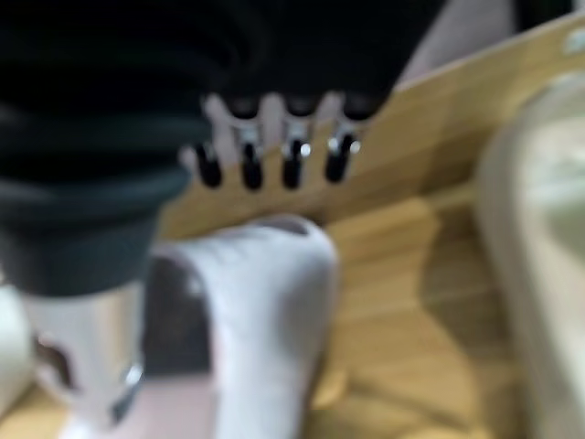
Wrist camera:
1. Tell me the distance from the camera to point 241,277.
about 151mm
2. Need to know if point 81,336 is further from the camera than point 240,320.
no
3. How far is point 177,415 from me, looking through this camera?
about 151mm
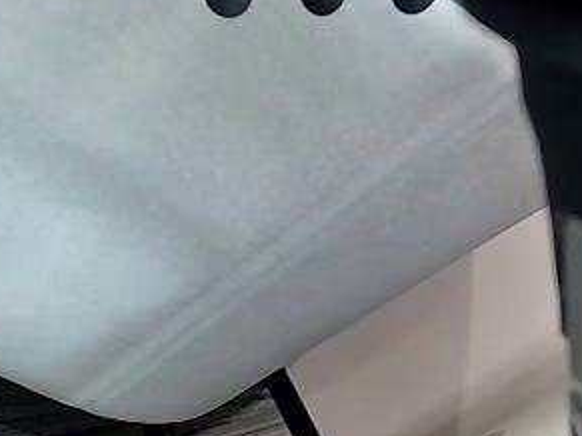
4. Tell me the distance from the camera to point 385,405.
about 1037mm
5. How far is point 265,49 from me, looking through this camera?
about 404mm
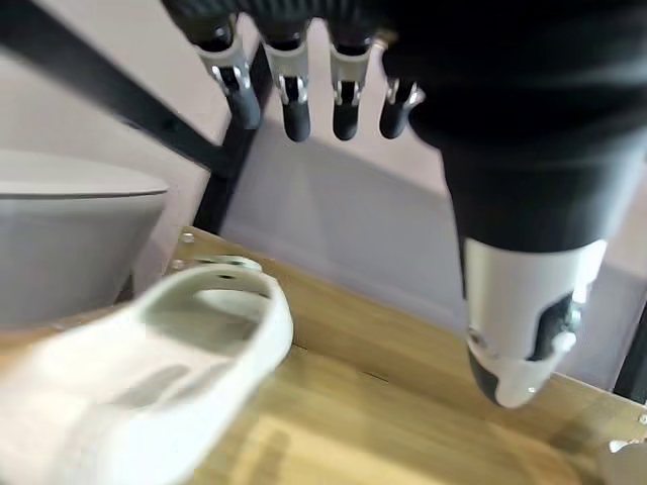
6. Tell me the distance from the camera to point 414,113.
about 65mm
7. How far is point 625,67 from me, looking through this camera?
about 44mm
